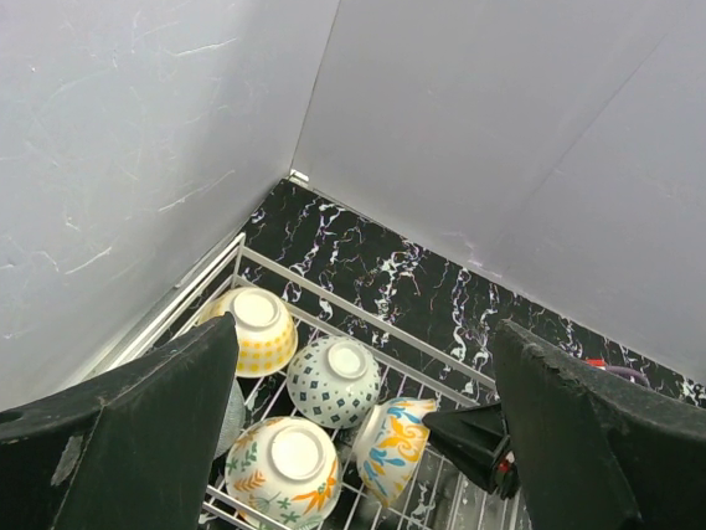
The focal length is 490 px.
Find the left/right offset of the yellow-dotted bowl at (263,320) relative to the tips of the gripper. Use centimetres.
For the yellow-dotted bowl at (263,320): 12.1cm left.

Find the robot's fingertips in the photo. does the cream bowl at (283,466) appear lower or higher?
The cream bowl at (283,466) is lower in the photo.

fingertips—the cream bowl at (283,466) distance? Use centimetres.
Looks like 35.7cm.

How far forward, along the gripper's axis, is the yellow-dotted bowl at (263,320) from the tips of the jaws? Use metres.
0.227m ahead.

